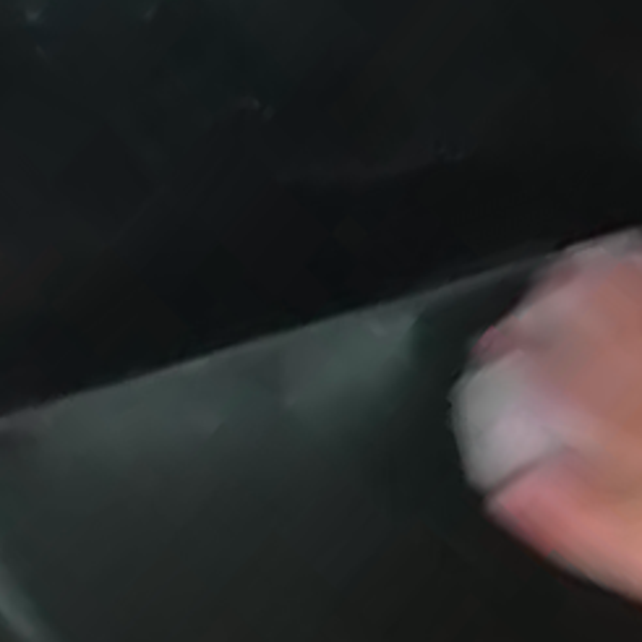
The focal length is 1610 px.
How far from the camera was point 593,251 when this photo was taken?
65.2 centimetres

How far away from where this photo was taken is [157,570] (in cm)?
59.1

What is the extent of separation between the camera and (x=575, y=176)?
1957 mm

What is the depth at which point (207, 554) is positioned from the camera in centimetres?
59.6

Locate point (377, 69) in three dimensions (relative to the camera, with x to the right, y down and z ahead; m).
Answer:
(0.026, -0.115, 0.734)

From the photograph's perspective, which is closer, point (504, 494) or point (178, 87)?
point (504, 494)

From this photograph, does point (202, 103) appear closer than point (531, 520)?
No

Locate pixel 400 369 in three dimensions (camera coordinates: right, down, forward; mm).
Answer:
(32, 19, 648)

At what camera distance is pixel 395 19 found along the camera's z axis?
6.421 feet

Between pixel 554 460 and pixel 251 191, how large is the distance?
0.738 feet

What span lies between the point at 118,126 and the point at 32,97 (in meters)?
0.04

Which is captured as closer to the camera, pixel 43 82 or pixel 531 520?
pixel 531 520

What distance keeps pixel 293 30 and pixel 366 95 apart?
0.04 metres

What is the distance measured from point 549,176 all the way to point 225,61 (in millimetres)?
1256

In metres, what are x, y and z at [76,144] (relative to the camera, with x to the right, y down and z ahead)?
(-0.115, -0.083, 0.754)

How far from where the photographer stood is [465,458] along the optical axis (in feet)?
1.97

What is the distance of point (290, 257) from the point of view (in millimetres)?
748

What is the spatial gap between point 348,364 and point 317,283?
4.10 inches

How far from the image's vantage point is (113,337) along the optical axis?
766 mm

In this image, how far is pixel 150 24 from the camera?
0.75 m
